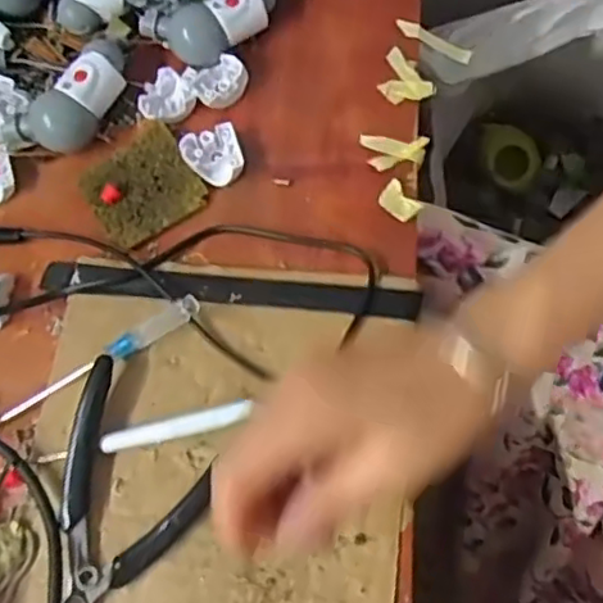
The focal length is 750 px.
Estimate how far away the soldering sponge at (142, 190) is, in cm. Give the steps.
Opposite edges: (96, 216), (183, 159)
True size ≈ 6.0 cm
Size in pixels = √((183 - 96)² + (216 - 159)²) = 104 px
Distance = focal length × true size / size in pixels = 750 × 6.0 / 104 = 43.3 cm
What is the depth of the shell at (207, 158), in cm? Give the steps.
Opposite edges: (205, 129), (223, 187)
True size ≈ 3.5 cm
Size in pixels = √((223 - 205)² + (187 - 129)²) = 61 px
Distance = focal length × true size / size in pixels = 750 × 3.5 / 61 = 43.0 cm
